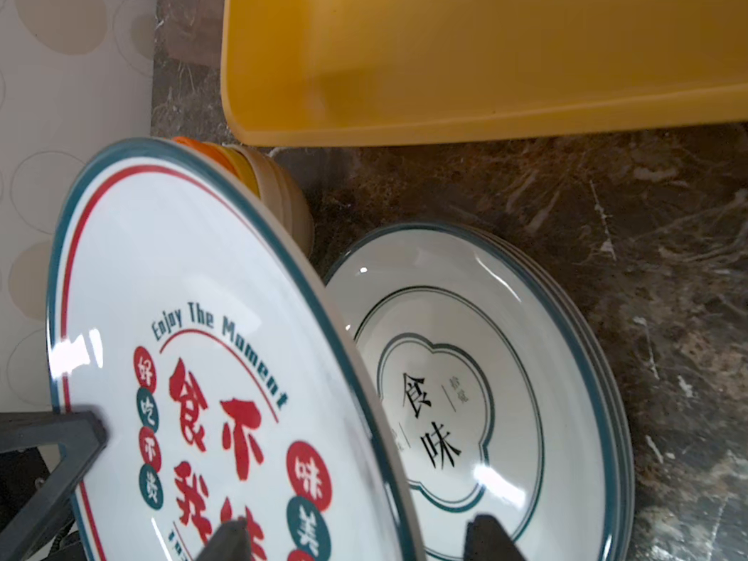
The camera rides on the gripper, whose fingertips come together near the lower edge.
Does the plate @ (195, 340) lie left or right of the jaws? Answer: left
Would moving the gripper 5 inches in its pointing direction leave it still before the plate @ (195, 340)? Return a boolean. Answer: false
